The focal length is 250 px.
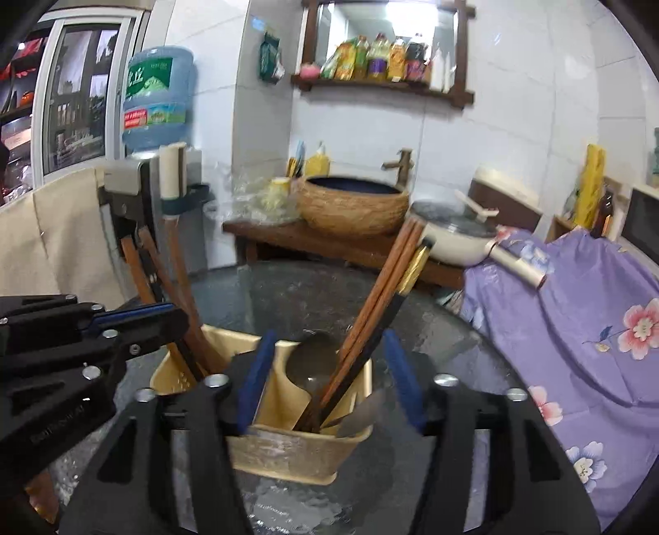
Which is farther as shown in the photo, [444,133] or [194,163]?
[444,133]

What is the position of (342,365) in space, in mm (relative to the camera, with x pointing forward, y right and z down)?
(171, 10, 72)

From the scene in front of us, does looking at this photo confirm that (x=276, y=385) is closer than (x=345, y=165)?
Yes

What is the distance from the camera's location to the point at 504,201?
674 millimetres

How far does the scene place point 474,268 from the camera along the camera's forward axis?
65.0cm

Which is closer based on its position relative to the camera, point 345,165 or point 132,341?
point 132,341

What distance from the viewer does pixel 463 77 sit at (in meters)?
0.693

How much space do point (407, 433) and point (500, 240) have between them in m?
0.611

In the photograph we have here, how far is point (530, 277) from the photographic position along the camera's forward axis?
495 mm

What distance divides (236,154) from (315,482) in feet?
3.024

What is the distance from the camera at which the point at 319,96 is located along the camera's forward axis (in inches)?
37.73

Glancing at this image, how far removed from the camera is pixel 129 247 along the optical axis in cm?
12.4

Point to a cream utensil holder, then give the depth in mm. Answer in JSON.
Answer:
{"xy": [288, 453], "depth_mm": 138}

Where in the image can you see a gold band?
(412,268)

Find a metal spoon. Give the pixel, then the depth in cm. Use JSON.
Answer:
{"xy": [313, 362], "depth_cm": 18.0}

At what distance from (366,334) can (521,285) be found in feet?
1.993

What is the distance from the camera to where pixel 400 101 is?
86.0cm

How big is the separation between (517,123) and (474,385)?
104.2 cm

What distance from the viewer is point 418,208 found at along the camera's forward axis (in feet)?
2.279

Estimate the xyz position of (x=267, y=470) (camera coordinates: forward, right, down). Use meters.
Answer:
(0.188, -0.062, 0.207)
